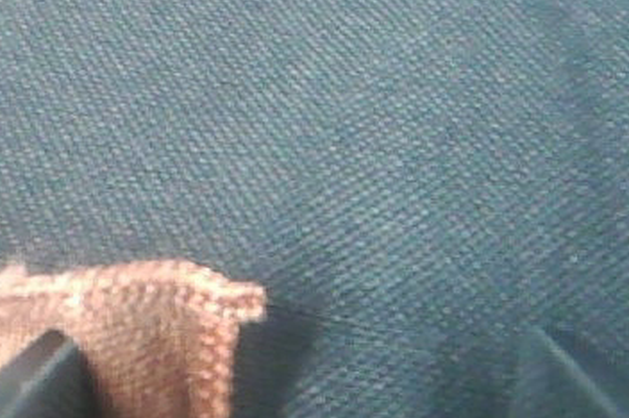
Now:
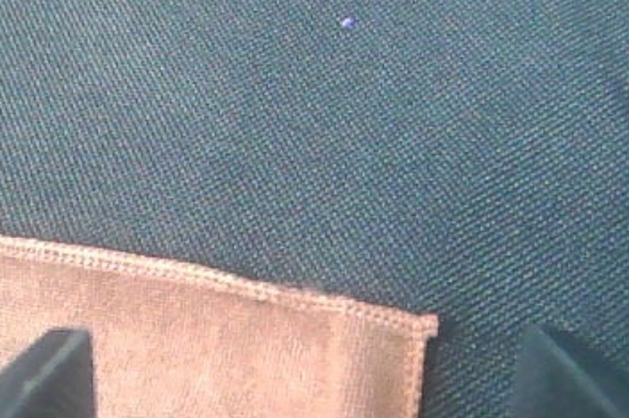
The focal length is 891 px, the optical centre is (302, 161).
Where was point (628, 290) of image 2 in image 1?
[549, 235]
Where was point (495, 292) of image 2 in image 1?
[369, 243]
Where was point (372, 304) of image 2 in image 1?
[196, 266]
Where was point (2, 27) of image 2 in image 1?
out of view
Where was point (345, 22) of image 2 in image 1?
out of view
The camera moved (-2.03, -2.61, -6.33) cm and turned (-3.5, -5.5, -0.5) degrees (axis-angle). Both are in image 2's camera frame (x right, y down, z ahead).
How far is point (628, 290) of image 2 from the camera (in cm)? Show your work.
Same point in image 1: (549, 235)
Lens distortion: small
With the camera's turn undone = (549, 235) rotated by (3.5, 5.5, 0.5) degrees = (642, 184)
Disparity in y = 184 − 290 = -106 px
Pixels from centre = 184 − 161 = 23 px
Depth = (focal length × move down − pixels from centre × move ahead) ÷ disparity = (891 × (-2.61) − 23 × (-6.33)) ÷ (-106) = (-2325.51 − (-145.59)) ÷ (-106) = -2179.92 ÷ (-106) = 20.6 cm
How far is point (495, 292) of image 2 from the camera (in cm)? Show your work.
Same point in image 1: (369, 243)
Lens distortion: small
With the camera's turn undone = (369, 243) rotated by (3.5, 5.5, 0.5) degrees = (455, 190)
Disparity in y = 190 − 292 = -102 px
Pixels from centre = 190 − 161 = 29 px
Depth = (focal length × move down − pixels from centre × move ahead) ÷ disparity = (891 × (-2.61) − 29 × (-6.33)) ÷ (-102) = (-2325.51 − (-183.57)) ÷ (-102) = -2141.94 ÷ (-102) = 21.0 cm
